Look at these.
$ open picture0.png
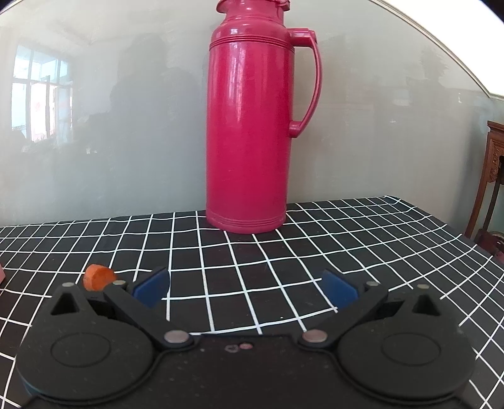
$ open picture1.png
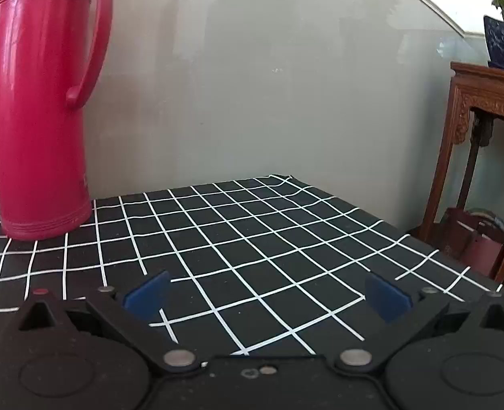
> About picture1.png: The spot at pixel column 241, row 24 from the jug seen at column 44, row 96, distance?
Approximately 0.342 meters.
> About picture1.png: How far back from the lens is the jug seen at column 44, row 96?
Approximately 0.246 meters.
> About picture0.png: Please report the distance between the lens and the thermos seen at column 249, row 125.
Approximately 0.299 meters.
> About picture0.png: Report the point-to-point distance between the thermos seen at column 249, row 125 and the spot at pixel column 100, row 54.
Approximately 0.317 meters.
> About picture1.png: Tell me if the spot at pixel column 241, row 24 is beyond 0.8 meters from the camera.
No.
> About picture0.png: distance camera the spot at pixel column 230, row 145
Approximately 0.314 meters.
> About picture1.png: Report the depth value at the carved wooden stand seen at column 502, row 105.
Approximately 0.520 meters.
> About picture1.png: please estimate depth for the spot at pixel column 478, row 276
Approximately 0.248 meters.
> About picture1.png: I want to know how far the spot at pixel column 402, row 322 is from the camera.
Approximately 0.065 meters.
